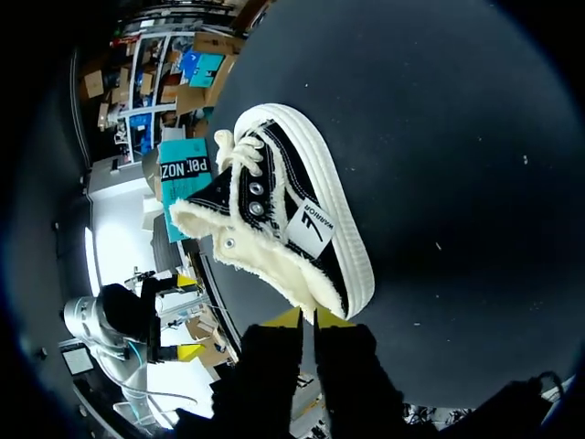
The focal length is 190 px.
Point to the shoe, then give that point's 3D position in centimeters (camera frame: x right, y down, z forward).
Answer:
[282,219], at (-1.6, -1.0, 14.1)

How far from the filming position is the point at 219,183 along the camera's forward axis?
0.136m

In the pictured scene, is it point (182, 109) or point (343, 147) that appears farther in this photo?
point (182, 109)

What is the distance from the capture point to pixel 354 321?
202 mm

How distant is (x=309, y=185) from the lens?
0.160m

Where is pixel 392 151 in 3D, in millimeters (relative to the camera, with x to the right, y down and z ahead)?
(69, -64, 130)

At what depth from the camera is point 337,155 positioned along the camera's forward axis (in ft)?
0.560

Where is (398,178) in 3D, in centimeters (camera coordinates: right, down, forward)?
(7.3, -4.2, 13.3)

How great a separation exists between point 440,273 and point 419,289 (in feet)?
0.081

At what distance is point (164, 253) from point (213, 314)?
1898mm

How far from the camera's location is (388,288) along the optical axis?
0.160 m

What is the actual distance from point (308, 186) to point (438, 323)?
0.551 feet

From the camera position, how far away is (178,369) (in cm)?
185.1

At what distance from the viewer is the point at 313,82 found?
0.533 ft

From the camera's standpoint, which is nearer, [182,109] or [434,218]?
[434,218]

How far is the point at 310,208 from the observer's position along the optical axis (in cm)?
15.0

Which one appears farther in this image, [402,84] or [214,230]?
[214,230]

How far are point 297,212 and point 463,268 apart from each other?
0.137 meters
